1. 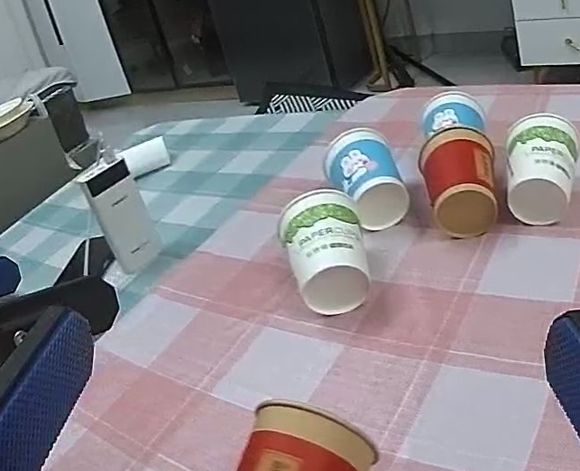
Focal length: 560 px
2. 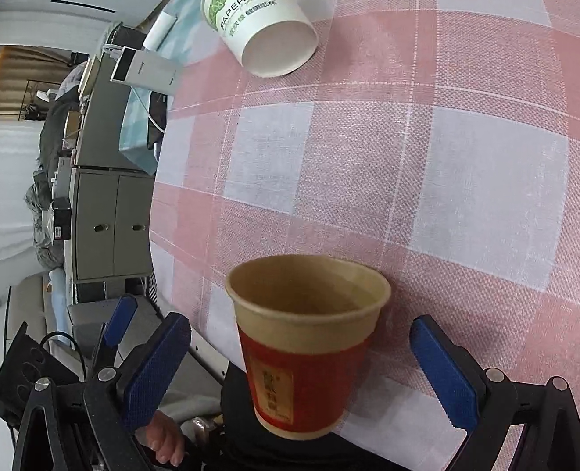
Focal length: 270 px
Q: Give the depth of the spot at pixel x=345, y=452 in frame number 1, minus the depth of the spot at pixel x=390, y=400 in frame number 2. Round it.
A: 13 cm
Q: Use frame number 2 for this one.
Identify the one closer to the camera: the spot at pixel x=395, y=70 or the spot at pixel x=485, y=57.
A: the spot at pixel x=485, y=57
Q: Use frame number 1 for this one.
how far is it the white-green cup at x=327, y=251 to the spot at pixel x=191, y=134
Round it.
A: approximately 83 cm
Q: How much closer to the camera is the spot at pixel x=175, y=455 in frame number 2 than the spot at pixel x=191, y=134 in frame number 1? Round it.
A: 96 cm
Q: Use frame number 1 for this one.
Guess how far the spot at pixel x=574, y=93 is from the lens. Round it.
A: approximately 61 cm
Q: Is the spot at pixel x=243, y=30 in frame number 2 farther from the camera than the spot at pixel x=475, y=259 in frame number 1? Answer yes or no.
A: no
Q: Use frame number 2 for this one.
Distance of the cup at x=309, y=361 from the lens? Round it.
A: approximately 9 cm
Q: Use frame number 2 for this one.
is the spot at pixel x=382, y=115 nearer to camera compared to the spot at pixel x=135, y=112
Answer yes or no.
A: yes
